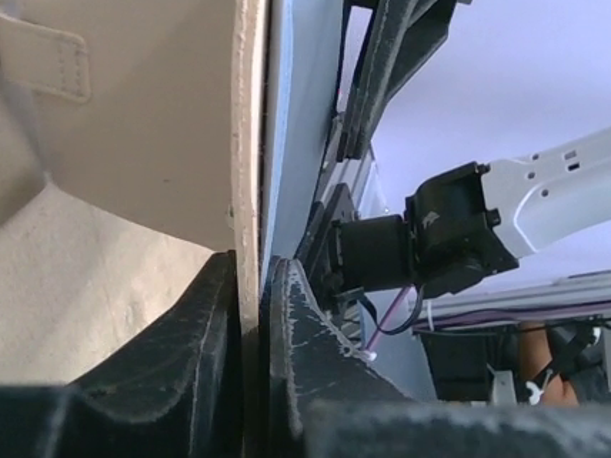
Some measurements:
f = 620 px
The beige cover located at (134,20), left or right of the fingertips, and how much? Use cm. Positive means right. Answer: -3.5
Let me know the depth of the beige cover. Use cm. Answer: 17.0
